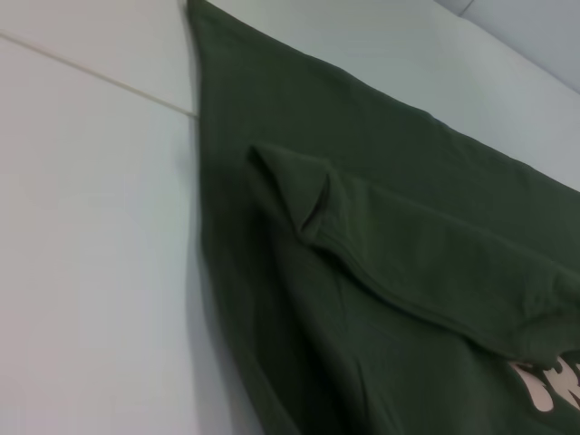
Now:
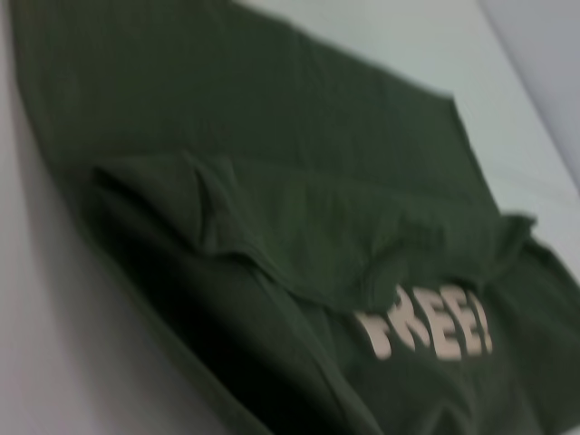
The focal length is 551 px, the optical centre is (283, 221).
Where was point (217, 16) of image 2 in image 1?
[374, 144]
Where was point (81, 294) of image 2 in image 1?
[251, 412]
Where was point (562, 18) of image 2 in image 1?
out of view
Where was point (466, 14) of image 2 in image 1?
out of view
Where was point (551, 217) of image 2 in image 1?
out of view
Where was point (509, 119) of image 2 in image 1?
out of view
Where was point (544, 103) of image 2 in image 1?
out of view
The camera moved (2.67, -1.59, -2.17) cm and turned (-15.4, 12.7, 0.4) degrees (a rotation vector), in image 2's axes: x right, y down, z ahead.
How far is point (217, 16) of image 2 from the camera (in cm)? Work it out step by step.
In image 1: (374, 144)
Lens distortion: small
Without the rotation = (374, 144) rotated by (15.4, -12.7, -0.4) degrees = (251, -16)
Shift in x = 251 - 217 = 34 px
Pixels from centre = 251 - 283 = -32 px
Depth = (focal length · move right - pixels from centre · move ahead) / shift = (551 · 2.67 - (-32) · (-2.17)) / 34 = (1471.17 - 69.44) / 34 = 1401.73 / 34 = 41.2 cm
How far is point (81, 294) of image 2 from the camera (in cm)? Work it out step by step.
In image 1: (251, 412)
Lens distortion: small
Without the rotation = (251, 412) rotated by (15.4, -12.7, -0.4) degrees = (130, 261)
Shift in x = 130 - 81 = 49 px
Pixels from centre = 130 - 283 = -153 px
Depth = (focal length · move right - pixels from centre · move ahead) / shift = (551 · 2.67 - (-153) · (-2.17)) / 49 = (1471.17 - 332.01) / 49 = 1139.16 / 49 = 23.2 cm
